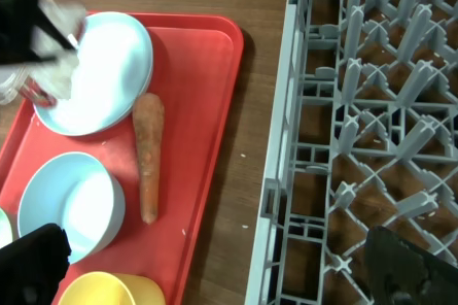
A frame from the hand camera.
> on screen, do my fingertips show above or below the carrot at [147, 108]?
below
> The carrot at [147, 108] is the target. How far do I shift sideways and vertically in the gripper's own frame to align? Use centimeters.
7.7 left, 7.5 down
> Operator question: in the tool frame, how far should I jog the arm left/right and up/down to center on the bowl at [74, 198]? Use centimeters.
16.9 left, 18.1 down
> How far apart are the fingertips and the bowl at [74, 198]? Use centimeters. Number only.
35.2
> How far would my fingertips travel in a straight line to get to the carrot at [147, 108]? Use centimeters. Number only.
29.6
